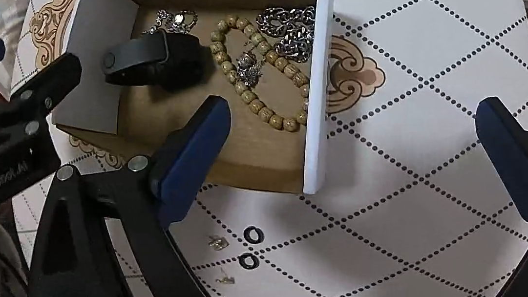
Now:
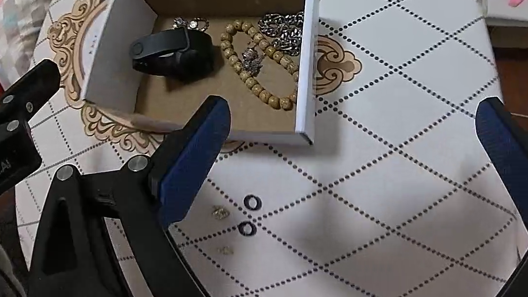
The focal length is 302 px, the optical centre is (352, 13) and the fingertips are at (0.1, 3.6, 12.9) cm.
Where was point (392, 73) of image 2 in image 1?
[422, 87]
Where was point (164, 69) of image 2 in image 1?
[147, 77]
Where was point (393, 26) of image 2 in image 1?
[424, 26]
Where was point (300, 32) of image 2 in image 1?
[309, 32]
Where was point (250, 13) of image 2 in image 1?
[247, 6]
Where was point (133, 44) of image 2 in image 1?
[104, 54]
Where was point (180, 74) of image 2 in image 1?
[165, 82]
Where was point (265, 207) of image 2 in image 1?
[268, 240]
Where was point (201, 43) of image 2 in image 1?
[186, 49]
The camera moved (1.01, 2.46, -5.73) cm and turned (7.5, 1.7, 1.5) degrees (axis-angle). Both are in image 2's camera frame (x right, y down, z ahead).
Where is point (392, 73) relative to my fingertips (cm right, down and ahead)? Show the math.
In image 1: (422, 87)
Lens distortion: small
Corrected for the turn = (422, 87) rotated by (-7.5, -1.7, -1.5) degrees = (418, 128)
Shift in y = 128 − 73 = 55 px
Pixels from centre = 128 − 13 = 115 px
Depth = (focal length × move down − pixels from centre × move ahead) ÷ shift = (302 × 2.46 − 115 × (-5.73)) ÷ 55 = (742.92 − (-658.95)) ÷ 55 = 1401.87 ÷ 55 = 25.5 cm
Right of the camera = (x − centre x) × depth ÷ focal length = (392 − 352) × 25.5 ÷ 302 = 3.4 cm
Down from the camera = (y − centre y) × depth ÷ focal length = (73 − 13) × 25.5 ÷ 302 = 5.1 cm
From the fingertips = (right, down, depth) − fingertips = (3.4, 5.1, 25.5) − (0.1, 3.6, 12.9) = (3.3, 1.5, 12.6) cm
Would closing now pinch that exact spot? no
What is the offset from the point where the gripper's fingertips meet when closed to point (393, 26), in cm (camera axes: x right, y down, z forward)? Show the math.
In image 1: (424, 26)
Lens distortion: small
Corrected for the turn = (424, 26) rotated by (-7.5, -1.7, -1.5) degrees = (416, 64)
Shift in y = 64 − 26 = 38 px
Pixels from centre = 64 − 13 = 51 px
Depth = (focal length × move down − pixels from centre × move ahead) ÷ shift = (302 × 2.46 − 51 × (-5.73)) ÷ 38 = (742.92 − (-292.23)) ÷ 38 = 1035.15 ÷ 38 = 27.2 cm
Right of the camera = (x − centre x) × depth ÷ focal length = (393 − 352) × 27.2 ÷ 302 = 3.7 cm
Down from the camera = (y − centre y) × depth ÷ focal length = (26 − 13) × 27.2 ÷ 302 = 1.2 cm
From the fingertips = (right, down, depth) − fingertips = (3.7, 1.2, 27.2) − (0.1, 3.6, 12.9) = (3.6, -2.4, 14.3) cm
Would closing now pinch that exact spot? no
